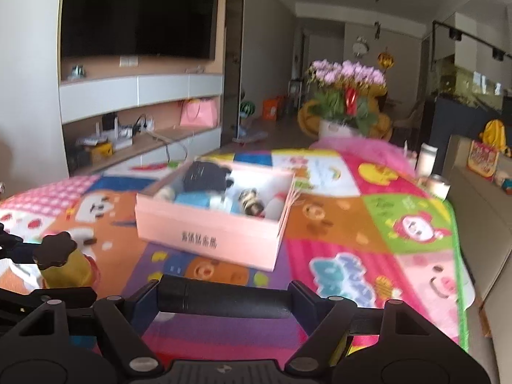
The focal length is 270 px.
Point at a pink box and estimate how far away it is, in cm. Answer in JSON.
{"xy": [247, 241], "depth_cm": 32.6}
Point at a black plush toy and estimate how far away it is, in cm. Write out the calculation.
Location: (202, 175)
Edges: (184, 176), (227, 177)
Apparent size = sqrt((227 - 184)**2 + (177 - 176)**2) = 43 px
Real size ~ 7.2 cm
Distance from the camera = focal length * real size / apparent size = 270 * 7.2 / 43 = 45.2 cm
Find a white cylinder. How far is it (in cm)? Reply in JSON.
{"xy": [428, 154], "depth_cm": 73.3}
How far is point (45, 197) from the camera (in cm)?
47.8
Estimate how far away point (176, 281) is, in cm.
12.7
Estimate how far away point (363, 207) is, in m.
0.52
